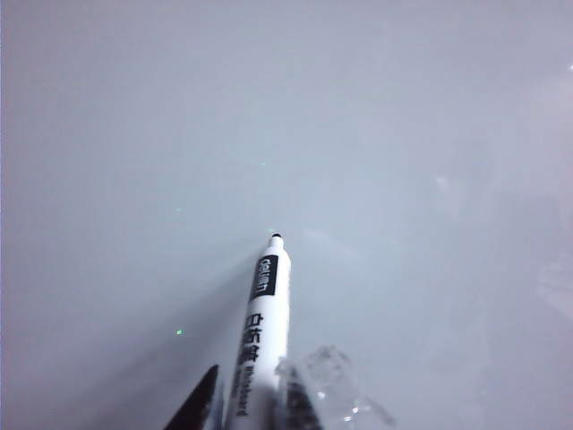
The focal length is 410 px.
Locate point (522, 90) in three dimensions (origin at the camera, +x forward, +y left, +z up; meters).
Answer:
(0.180, -0.101, 0.054)

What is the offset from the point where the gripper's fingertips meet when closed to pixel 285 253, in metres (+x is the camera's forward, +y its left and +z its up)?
(0.069, -0.006, 0.021)

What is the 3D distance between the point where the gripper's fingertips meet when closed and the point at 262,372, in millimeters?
9

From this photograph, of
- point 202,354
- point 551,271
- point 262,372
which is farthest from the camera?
point 202,354

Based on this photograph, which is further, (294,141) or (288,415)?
(294,141)

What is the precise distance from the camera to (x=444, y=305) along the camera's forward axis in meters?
0.19

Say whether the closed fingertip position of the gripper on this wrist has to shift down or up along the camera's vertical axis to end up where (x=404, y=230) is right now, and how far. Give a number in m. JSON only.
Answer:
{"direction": "up", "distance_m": 0.029}

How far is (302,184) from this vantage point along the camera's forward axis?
205mm

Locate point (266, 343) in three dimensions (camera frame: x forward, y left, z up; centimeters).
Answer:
(11.4, 0.7, -3.6)

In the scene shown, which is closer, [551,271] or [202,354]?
[551,271]

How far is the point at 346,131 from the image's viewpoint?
0.651ft

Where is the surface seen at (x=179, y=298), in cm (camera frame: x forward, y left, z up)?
(22.0, 6.0, -4.6)

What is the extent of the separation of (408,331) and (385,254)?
0.125ft

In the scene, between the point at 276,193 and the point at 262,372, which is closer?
the point at 262,372

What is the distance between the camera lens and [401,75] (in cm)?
19.2

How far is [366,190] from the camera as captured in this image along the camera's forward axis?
0.647ft

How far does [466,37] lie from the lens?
0.19 metres

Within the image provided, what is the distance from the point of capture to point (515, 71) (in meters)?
0.18

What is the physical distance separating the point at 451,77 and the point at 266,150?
3.67 inches

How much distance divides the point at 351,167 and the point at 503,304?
3.62 inches

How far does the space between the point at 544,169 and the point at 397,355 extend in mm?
107

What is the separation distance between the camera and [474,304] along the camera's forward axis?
18.6 centimetres

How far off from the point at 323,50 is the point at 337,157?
0.05m

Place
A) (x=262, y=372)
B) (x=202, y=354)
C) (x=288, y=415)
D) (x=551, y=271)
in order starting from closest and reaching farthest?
1. (x=288, y=415)
2. (x=262, y=372)
3. (x=551, y=271)
4. (x=202, y=354)

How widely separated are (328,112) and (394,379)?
13.4cm

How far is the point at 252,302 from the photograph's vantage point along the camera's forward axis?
13.5 cm

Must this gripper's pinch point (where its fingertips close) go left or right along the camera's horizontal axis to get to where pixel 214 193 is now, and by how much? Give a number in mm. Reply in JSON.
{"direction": "left", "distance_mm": 32}
